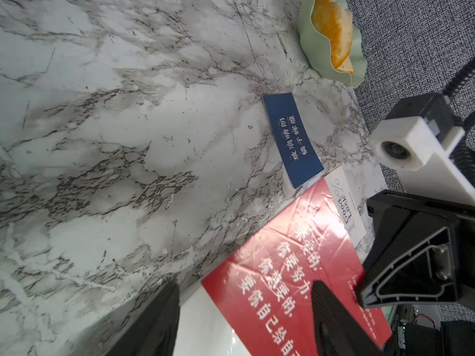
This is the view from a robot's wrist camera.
From the fingertips, the distance to the blue card at (293,140) comes to 29 centimetres.
